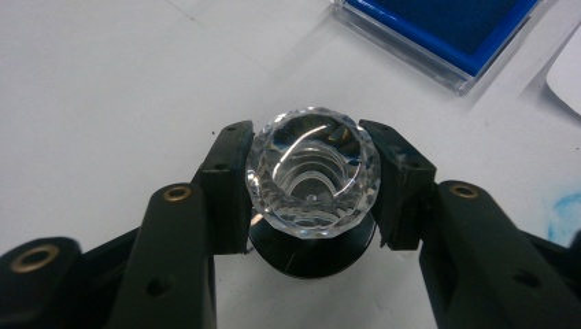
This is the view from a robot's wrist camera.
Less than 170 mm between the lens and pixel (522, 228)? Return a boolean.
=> True
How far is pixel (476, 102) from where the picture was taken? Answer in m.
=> 0.151 m.
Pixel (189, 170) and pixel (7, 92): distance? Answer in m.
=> 0.129 m.
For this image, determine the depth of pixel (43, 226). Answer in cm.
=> 14.6 cm.
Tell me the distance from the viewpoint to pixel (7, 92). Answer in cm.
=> 17.6 cm.
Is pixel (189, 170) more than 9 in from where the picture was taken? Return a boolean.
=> False
